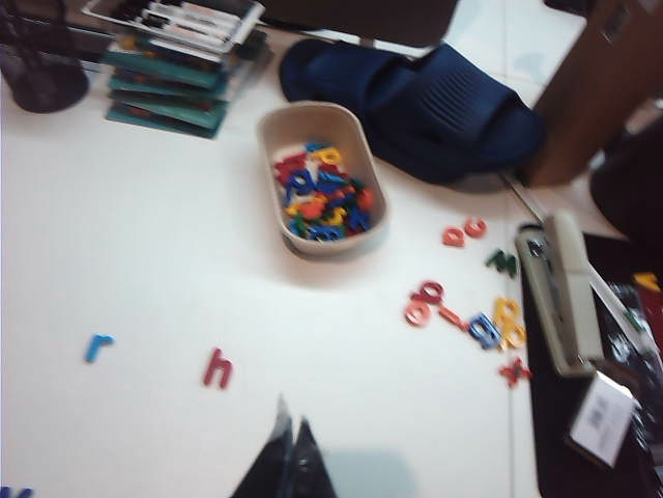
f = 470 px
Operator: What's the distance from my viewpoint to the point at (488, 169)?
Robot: 0.498 metres.
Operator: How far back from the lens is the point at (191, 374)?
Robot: 0.401 metres.
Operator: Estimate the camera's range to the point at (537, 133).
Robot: 0.497 metres.
